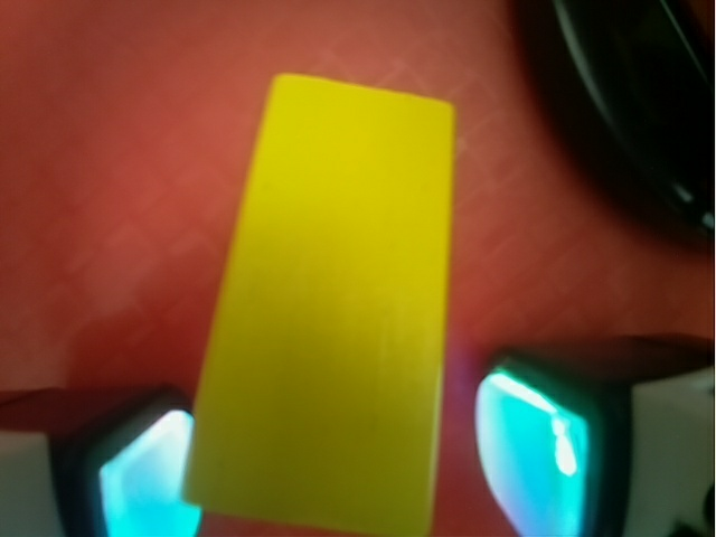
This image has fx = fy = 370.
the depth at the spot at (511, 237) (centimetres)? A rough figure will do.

I'd say 8 centimetres.

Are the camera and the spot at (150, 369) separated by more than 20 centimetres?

nope

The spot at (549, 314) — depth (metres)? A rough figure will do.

About 0.08 metres.

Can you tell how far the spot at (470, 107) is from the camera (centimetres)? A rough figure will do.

8 centimetres or so.

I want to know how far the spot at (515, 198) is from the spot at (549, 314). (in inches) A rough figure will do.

It's about 1 inch.

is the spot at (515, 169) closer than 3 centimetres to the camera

nope

